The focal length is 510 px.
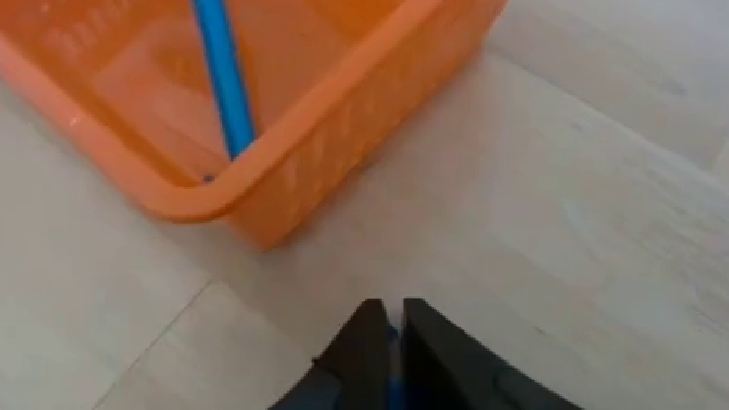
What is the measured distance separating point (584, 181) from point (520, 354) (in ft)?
0.14

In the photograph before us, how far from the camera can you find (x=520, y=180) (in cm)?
11.5

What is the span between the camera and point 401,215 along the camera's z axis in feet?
0.36

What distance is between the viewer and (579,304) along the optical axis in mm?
101

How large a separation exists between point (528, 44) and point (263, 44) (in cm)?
6.6

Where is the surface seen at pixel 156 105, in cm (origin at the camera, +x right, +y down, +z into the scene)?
(-5.0, -2.4, 12.1)

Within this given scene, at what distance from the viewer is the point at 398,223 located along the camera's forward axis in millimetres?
107

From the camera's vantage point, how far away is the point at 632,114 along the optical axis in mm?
123

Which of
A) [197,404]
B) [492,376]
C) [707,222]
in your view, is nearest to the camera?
[492,376]

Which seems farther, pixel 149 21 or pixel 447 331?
pixel 149 21

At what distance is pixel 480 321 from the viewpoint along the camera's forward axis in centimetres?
9.9

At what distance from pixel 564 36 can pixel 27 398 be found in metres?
0.14

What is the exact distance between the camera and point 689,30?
0.439 feet

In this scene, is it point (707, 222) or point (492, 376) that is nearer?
point (492, 376)

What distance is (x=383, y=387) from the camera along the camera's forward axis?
0.217ft

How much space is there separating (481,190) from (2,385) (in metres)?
0.11

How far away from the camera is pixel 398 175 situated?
114mm

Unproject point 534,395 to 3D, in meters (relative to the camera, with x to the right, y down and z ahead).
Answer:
(0.022, 0.024, 0.064)

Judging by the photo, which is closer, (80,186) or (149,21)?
(80,186)

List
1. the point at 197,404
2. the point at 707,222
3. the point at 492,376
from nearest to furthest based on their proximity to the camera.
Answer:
1. the point at 492,376
2. the point at 197,404
3. the point at 707,222

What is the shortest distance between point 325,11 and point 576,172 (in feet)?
0.24

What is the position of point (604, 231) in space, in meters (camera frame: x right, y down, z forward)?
(0.051, 0.006, 0.109)

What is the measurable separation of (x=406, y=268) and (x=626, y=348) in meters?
0.04
